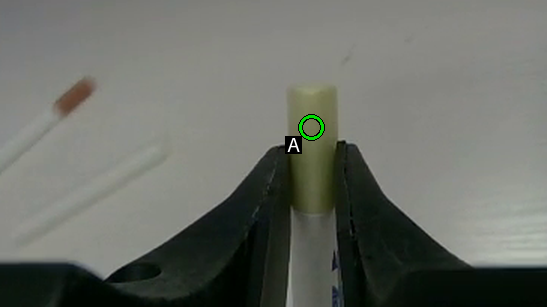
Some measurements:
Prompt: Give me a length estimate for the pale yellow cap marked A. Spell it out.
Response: thirty-one millimetres

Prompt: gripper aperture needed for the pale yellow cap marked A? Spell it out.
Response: eleven millimetres

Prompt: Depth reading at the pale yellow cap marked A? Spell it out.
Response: one hundred forty-two millimetres

